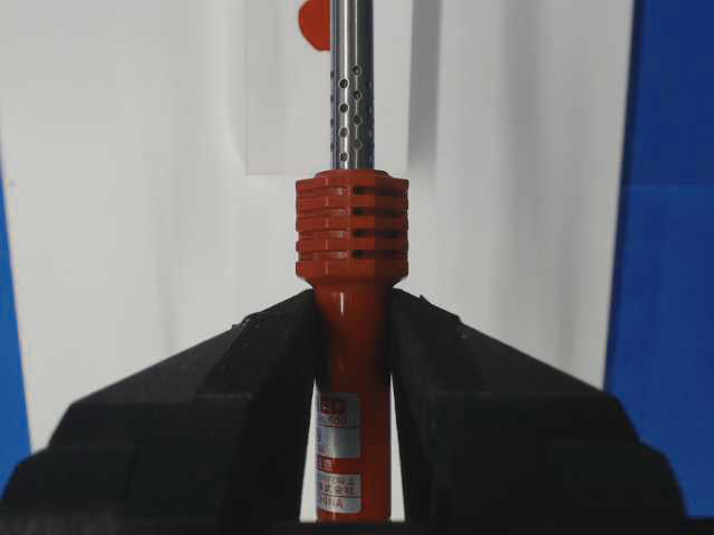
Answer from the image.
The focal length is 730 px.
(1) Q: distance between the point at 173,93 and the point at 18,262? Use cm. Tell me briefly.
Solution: Going straight from the point at 173,93 to the point at 18,262 covers 8.4cm.
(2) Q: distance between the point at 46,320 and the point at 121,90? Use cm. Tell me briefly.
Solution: Going straight from the point at 46,320 to the point at 121,90 covers 9.0cm.
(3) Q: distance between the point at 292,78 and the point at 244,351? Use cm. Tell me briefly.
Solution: Going straight from the point at 292,78 to the point at 244,351 covers 14.1cm.
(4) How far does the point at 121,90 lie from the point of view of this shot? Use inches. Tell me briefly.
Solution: From the lens, the point at 121,90 is about 9.9in away.
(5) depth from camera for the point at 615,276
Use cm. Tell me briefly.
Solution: Measured from the camera, the point at 615,276 is 28.9cm away.
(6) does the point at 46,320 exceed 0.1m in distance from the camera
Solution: yep
